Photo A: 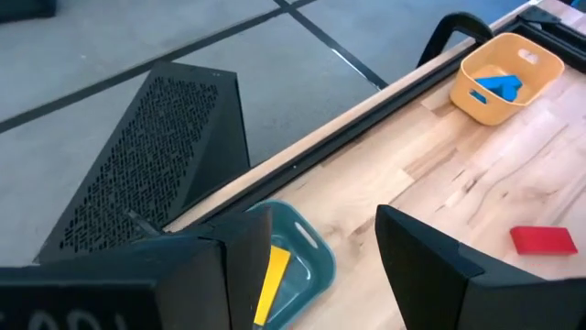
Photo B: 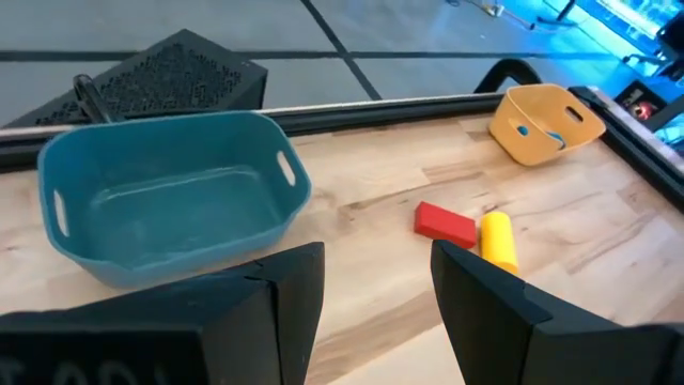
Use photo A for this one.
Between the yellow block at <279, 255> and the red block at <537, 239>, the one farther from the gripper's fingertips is the red block.
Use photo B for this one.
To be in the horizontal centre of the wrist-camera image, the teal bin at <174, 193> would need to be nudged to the right.
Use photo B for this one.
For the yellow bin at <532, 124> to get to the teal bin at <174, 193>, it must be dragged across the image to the left.
